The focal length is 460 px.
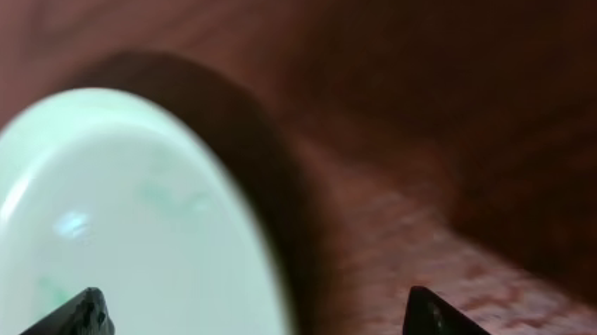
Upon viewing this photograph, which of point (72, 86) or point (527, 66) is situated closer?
point (527, 66)

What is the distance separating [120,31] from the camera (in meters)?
0.173

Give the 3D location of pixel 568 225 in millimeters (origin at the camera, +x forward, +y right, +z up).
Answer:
(111, 61, -13)

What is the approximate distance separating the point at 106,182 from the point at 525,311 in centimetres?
14.6

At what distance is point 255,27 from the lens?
145mm

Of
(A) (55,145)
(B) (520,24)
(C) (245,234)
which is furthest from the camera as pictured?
(A) (55,145)

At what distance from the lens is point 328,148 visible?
137mm

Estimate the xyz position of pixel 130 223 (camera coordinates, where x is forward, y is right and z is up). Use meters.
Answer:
(0.170, -0.065, -0.021)

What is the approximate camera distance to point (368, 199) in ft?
0.437

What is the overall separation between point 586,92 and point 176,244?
127mm

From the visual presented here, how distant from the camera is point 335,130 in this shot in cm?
13.6

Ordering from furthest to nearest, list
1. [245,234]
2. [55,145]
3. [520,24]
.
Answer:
[55,145], [245,234], [520,24]

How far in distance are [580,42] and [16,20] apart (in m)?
0.226

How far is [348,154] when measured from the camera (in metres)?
0.134

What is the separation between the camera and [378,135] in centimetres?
13.0

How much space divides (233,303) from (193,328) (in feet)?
0.072

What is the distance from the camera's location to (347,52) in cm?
13.2

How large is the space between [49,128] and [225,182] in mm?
91

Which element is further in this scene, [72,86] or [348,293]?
[72,86]

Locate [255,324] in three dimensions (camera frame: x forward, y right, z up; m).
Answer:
(0.145, -0.014, -0.050)

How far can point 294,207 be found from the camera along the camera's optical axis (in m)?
0.144

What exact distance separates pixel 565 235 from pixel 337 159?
0.058 meters
